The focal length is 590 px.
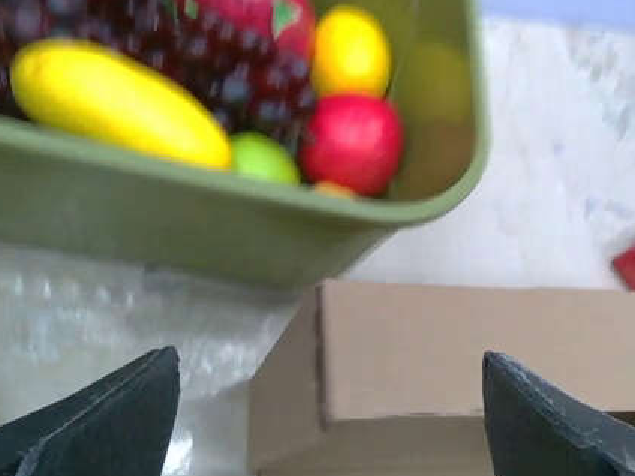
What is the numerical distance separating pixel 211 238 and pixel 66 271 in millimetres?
118

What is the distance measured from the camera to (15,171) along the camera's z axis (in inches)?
10.96

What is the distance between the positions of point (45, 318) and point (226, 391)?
0.400ft

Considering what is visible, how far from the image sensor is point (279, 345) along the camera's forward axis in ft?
0.961

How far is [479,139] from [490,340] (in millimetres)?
129

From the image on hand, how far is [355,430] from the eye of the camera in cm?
23.7

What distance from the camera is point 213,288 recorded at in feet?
1.367

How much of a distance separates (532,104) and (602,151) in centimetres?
9.8

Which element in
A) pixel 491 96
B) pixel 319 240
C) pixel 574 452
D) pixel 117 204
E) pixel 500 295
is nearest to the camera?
pixel 574 452

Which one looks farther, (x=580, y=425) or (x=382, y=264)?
(x=382, y=264)

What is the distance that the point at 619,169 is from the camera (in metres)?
0.626

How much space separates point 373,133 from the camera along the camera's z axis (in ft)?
1.288

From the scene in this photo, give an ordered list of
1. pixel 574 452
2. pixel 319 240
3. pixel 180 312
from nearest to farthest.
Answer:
pixel 574 452, pixel 319 240, pixel 180 312

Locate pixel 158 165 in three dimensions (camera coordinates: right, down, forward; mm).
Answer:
(-68, -31, 258)

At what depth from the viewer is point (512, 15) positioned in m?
0.679

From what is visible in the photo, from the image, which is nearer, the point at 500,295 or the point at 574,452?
the point at 574,452

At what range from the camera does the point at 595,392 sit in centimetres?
24.3

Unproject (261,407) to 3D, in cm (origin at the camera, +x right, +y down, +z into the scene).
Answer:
(-3.1, 9.6, 32.9)

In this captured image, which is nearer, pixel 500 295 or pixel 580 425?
pixel 580 425

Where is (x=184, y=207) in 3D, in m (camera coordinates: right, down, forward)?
(-0.066, -0.015, 0.301)

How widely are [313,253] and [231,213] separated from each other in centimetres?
6.7

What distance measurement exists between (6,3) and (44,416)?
340 mm

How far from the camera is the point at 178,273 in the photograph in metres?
0.414
